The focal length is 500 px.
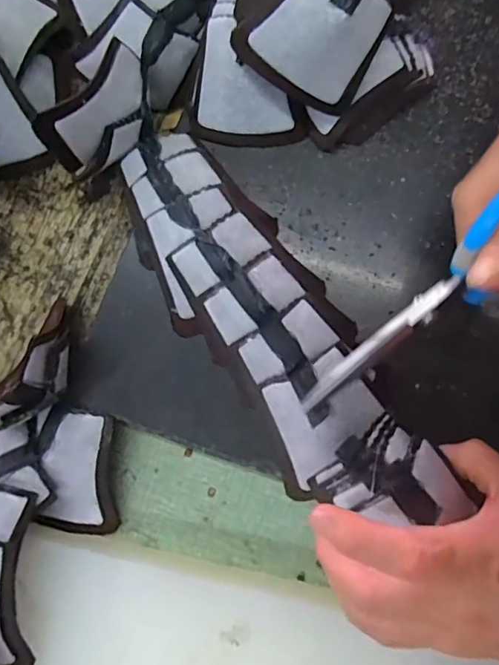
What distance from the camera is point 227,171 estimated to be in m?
0.324

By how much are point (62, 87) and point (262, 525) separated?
1.081 feet

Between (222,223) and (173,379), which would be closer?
(222,223)

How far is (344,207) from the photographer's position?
12.30 inches

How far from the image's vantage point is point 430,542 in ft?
0.685

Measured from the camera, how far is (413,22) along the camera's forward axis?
305 mm

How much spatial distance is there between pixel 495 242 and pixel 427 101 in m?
0.163

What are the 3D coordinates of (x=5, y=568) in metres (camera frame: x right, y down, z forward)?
(-0.125, 0.118, 0.316)

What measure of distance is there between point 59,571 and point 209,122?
0.279 meters

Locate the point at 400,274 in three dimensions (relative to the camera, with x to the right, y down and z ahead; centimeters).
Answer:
(9.6, -3.8, 30.5)

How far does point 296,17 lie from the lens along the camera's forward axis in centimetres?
23.5

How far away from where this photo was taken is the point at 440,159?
11.97 inches

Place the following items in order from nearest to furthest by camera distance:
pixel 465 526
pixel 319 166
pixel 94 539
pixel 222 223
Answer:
pixel 465 526
pixel 222 223
pixel 319 166
pixel 94 539

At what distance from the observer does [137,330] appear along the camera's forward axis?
1.082 feet

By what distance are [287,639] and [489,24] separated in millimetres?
404

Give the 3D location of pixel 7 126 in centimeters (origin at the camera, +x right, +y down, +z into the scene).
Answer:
(-16.0, -14.1, 33.7)

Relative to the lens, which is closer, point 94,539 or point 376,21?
point 376,21

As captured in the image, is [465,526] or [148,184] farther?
[148,184]

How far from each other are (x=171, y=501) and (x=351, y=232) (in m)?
0.203

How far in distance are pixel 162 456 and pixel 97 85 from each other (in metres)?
0.231

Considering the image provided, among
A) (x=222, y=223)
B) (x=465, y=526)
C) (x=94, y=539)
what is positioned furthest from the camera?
(x=94, y=539)

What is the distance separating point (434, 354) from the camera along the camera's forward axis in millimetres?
305

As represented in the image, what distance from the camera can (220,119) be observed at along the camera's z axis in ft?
1.014
